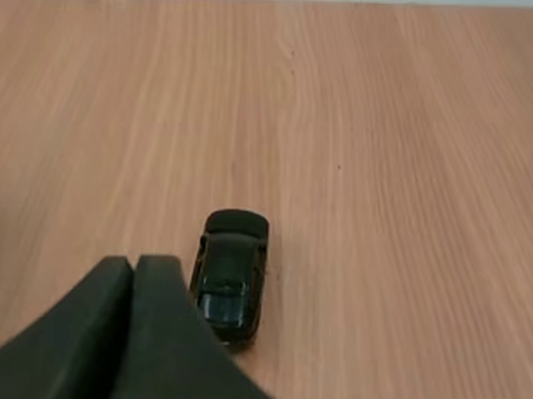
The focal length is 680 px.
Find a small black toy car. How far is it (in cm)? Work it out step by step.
Pixel: (229, 277)
Edge pixels: (193, 272), (264, 281)
Apparent size = √((264 - 193)² + (281 - 272)²) = 72 px
True size ≈ 2.7 cm
Depth = focal length × true size / apparent size = 680 × 2.7 / 72 = 25.5 cm
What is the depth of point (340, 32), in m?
0.449
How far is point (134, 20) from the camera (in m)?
0.461
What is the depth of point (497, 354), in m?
0.250
